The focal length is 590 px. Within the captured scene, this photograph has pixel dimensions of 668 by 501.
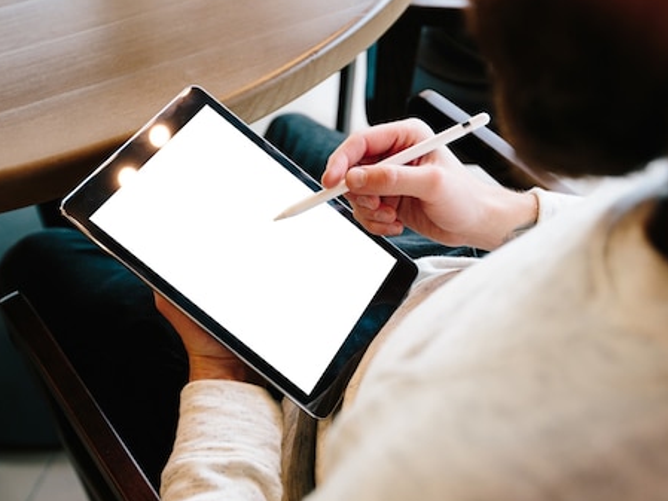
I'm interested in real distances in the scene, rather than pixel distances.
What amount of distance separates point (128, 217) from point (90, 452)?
0.20 m

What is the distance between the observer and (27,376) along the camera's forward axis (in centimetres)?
109

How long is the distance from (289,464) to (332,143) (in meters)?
0.44

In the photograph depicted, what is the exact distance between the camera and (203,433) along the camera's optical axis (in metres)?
0.49

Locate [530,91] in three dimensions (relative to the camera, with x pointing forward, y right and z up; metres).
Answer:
(0.29, 0.10, 0.08)

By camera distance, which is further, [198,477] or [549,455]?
[198,477]

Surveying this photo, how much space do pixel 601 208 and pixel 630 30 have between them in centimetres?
9

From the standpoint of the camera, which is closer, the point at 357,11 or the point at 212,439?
the point at 212,439

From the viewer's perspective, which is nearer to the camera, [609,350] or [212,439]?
[609,350]

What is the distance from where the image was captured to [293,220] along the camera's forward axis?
57cm

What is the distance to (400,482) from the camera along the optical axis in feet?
0.84

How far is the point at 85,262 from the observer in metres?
0.69

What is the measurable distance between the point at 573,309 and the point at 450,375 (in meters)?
0.06

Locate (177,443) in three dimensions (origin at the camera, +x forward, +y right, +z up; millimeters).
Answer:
(488, -129, -160)

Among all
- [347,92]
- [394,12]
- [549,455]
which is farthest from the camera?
[347,92]

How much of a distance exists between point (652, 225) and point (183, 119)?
0.39m

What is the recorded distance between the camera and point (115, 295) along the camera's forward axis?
0.66 metres

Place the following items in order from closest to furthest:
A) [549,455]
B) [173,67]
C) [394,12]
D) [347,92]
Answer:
[549,455] < [173,67] < [394,12] < [347,92]

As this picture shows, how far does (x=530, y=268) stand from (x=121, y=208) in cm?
34

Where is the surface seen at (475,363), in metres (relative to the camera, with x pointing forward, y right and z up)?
(0.26, 0.06, -0.05)

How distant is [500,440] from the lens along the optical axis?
0.81 ft

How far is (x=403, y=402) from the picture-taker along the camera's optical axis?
0.28 metres

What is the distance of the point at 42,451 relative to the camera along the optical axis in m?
1.02
